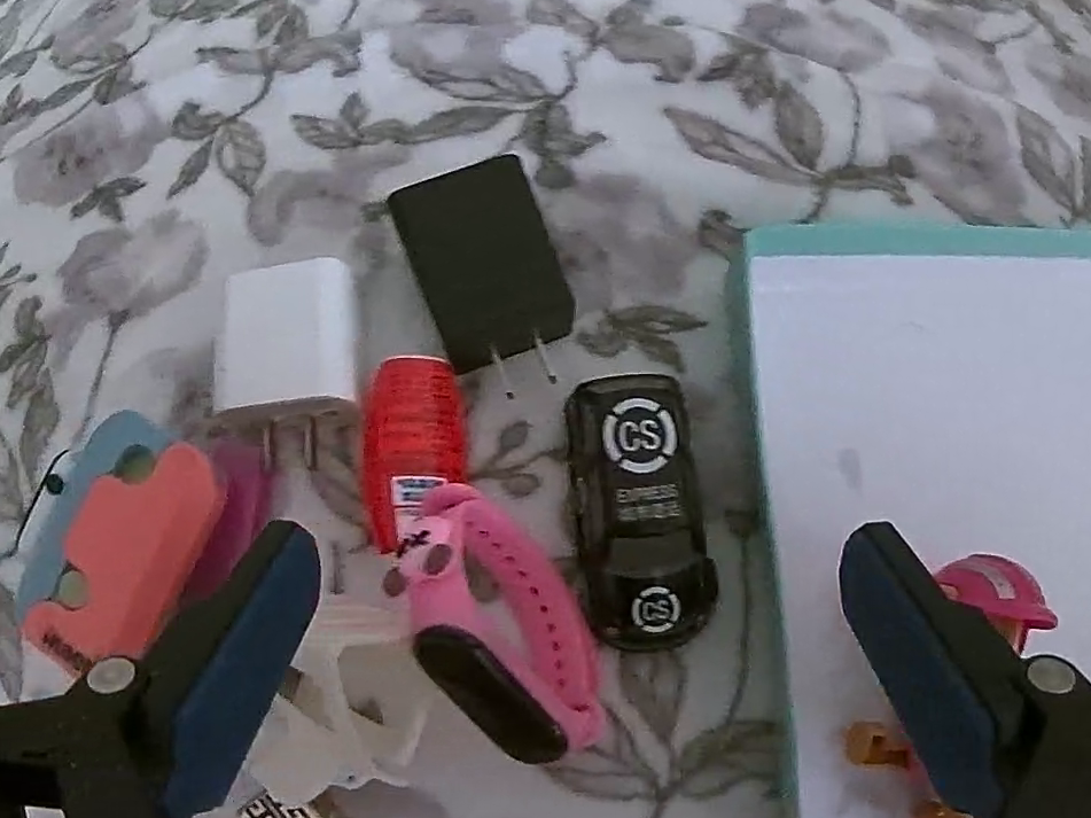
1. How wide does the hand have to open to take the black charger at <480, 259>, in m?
About 0.04 m.
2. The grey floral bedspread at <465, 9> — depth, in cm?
That's 27 cm.
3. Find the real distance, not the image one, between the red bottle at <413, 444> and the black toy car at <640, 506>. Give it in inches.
It's about 2 in.
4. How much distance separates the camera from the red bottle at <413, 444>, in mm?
Around 171 mm.
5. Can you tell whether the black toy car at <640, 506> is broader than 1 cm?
yes
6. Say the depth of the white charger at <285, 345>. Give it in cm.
Roughly 18 cm.
